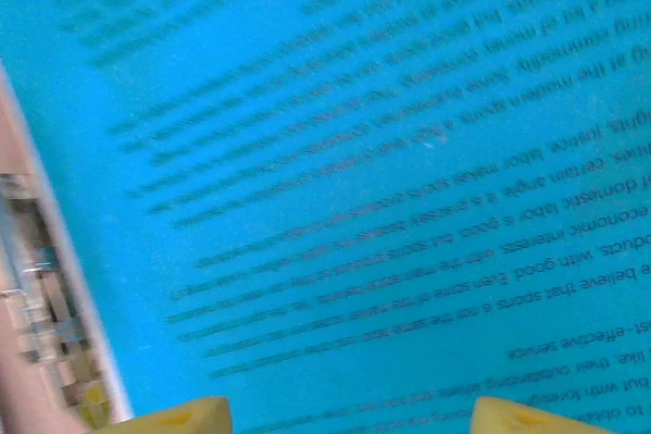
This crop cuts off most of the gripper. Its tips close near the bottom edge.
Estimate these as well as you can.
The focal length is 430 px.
Along the approach vector, what's the offset from the TCP to the pink card at x=26, y=371?
Looks like 54 mm.
Give the horizontal offset in the image from the fingertips to the pink card at x=26, y=371.
It's 121 mm to the left.
